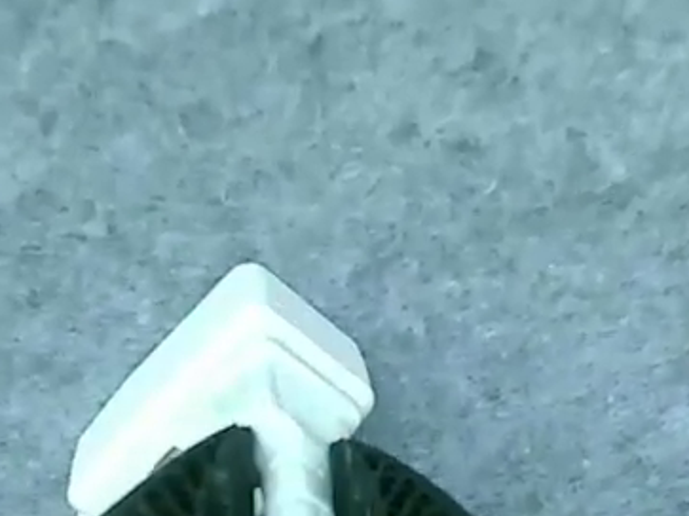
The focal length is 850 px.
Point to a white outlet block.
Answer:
[226,374]

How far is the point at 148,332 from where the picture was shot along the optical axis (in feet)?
0.36

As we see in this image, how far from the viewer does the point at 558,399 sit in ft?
0.45

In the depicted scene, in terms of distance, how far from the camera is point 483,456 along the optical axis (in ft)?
0.45

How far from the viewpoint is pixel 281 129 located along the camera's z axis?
0.331 feet

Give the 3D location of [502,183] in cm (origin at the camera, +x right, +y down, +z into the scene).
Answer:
(2.1, -1.0, 11.3)

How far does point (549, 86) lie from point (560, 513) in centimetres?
8.1

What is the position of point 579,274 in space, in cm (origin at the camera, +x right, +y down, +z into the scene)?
(3.4, 0.2, 12.4)

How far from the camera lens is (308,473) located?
0.408 feet

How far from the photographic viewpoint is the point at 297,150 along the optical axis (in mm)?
103

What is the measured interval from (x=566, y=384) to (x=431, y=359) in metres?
0.03

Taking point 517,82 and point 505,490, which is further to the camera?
point 505,490

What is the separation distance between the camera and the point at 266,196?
10.4 cm

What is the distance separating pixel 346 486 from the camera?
0.390 feet

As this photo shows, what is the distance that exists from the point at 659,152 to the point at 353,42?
0.154 ft

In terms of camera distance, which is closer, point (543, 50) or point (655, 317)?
point (543, 50)

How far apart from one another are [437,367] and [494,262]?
0.02m

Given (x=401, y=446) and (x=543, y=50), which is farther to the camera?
(x=401, y=446)
